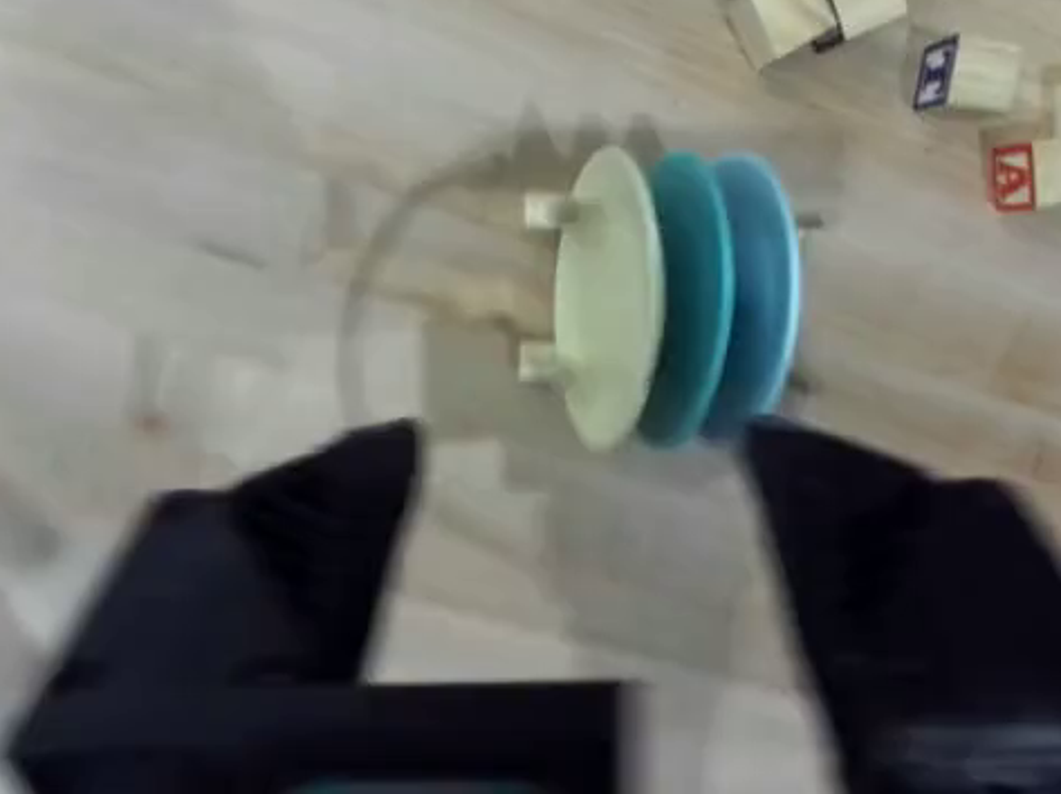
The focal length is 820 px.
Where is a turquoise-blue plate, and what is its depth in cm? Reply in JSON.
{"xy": [683, 176], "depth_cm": 29.7}
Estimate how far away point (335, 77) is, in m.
0.348
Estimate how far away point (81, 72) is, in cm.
33.6
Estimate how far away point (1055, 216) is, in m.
0.398
